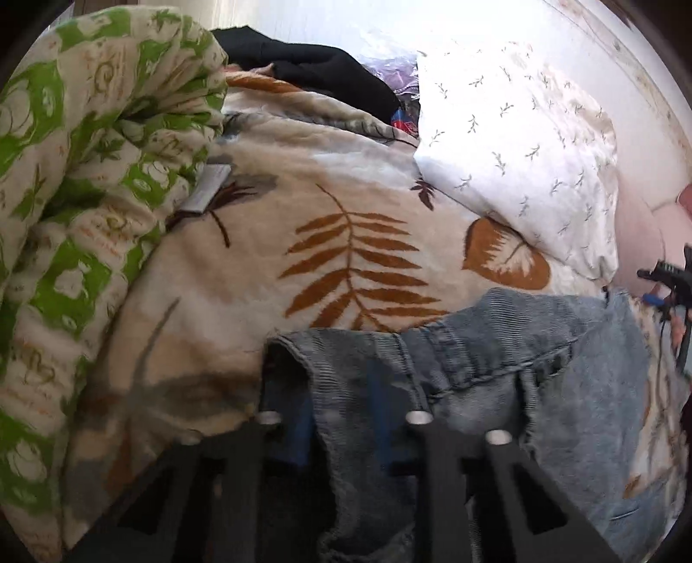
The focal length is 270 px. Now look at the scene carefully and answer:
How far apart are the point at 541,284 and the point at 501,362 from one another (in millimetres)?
148

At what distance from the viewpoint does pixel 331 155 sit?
241mm

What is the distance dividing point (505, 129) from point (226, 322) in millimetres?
319

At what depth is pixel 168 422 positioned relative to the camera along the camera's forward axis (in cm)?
9.4

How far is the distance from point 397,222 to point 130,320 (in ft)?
0.678

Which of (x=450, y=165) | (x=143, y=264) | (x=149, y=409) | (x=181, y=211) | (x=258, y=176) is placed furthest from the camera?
(x=450, y=165)

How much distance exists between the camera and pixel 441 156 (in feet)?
0.791

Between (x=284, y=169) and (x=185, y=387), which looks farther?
(x=284, y=169)

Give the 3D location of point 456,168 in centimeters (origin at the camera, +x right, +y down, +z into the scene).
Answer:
(12.3, -13.8, 24.1)

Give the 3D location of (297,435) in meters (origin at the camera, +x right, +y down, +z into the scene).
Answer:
(-0.014, 0.043, 0.074)

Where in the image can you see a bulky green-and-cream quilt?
[86,173]

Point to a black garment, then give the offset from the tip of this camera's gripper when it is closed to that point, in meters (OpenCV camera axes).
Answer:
(324, 69), offset (-0.021, -0.314, 0.106)

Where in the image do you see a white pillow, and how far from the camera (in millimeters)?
(520,150), 207 millimeters

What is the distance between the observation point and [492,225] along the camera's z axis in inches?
10.29

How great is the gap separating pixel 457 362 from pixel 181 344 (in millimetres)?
153

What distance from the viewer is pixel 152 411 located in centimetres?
9.3

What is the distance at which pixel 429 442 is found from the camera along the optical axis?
0.218 ft

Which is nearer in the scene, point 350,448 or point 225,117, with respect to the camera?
point 350,448

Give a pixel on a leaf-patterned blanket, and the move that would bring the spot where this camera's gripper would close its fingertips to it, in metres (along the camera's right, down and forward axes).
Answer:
(347, 194), offset (0.005, -0.123, 0.087)

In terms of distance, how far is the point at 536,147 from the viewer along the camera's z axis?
0.200 meters

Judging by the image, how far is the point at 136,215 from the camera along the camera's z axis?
114 millimetres
